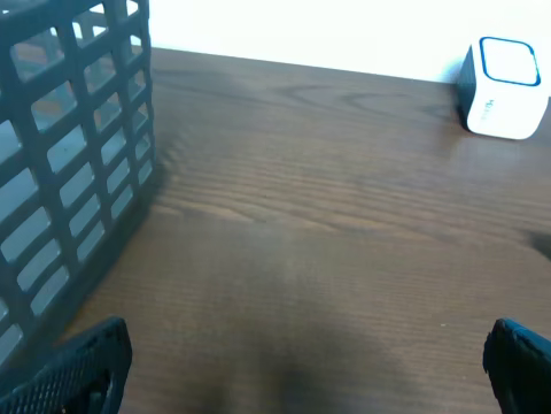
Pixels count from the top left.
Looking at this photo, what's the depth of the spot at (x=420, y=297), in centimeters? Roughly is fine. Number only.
27
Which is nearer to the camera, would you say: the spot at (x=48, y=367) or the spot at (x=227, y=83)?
spot at (x=48, y=367)
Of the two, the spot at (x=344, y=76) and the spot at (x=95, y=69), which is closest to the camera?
spot at (x=95, y=69)
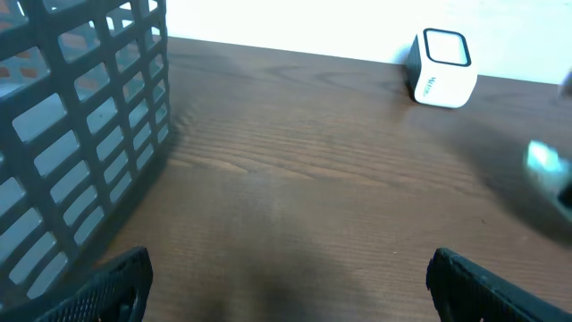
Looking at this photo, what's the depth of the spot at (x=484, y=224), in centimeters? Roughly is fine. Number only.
30
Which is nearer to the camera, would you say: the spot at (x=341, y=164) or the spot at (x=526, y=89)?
spot at (x=341, y=164)
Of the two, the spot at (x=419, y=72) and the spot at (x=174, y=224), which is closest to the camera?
spot at (x=174, y=224)
